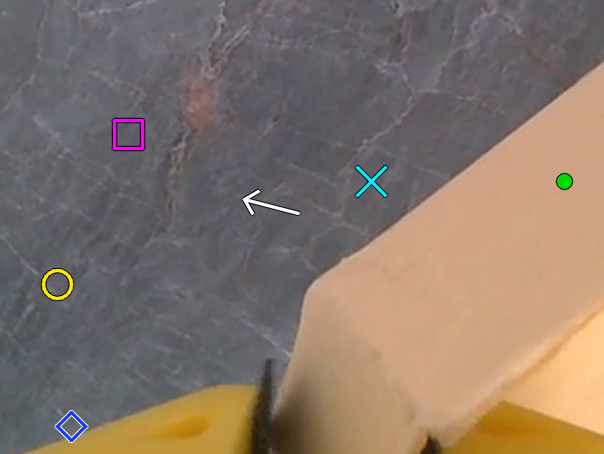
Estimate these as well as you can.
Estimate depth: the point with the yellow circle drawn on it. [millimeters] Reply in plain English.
Looking through the camera, the point with the yellow circle drawn on it is about 217 mm away.
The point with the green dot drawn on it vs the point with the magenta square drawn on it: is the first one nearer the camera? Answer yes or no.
Yes.
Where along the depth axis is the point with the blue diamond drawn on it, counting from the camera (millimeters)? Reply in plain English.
Along the camera's viewing axis, the point with the blue diamond drawn on it is 211 mm out.
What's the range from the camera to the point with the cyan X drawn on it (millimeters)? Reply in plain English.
The estimated depth of the point with the cyan X drawn on it from the camera is 213 mm.
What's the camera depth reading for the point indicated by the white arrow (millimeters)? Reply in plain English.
From the viewpoint of this photo, the point indicated by the white arrow is 215 mm away.
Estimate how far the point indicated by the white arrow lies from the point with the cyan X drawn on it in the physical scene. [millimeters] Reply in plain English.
The distance from the point with the cyan X drawn on it to the point indicated by the white arrow is 34 mm.
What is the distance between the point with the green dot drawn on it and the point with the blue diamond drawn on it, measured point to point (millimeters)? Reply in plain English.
The point with the green dot drawn on it and the point with the blue diamond drawn on it are 162 mm apart.
